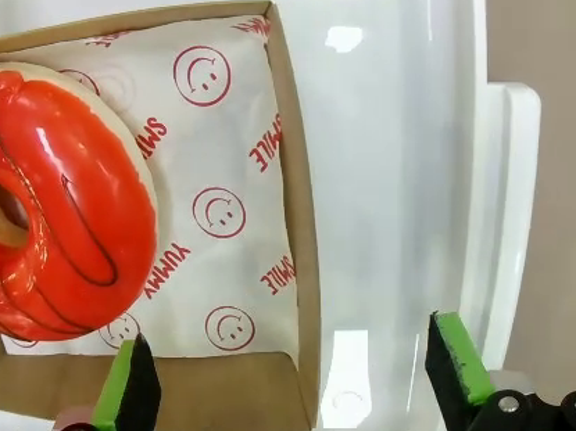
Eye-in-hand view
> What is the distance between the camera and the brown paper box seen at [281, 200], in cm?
15.8cm
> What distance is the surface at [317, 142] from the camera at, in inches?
5.9in
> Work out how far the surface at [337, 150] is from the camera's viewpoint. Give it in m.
0.152m
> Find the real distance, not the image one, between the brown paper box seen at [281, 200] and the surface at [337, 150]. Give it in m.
0.024m
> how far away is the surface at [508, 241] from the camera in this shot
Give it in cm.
13.9cm
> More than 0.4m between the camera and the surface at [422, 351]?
no
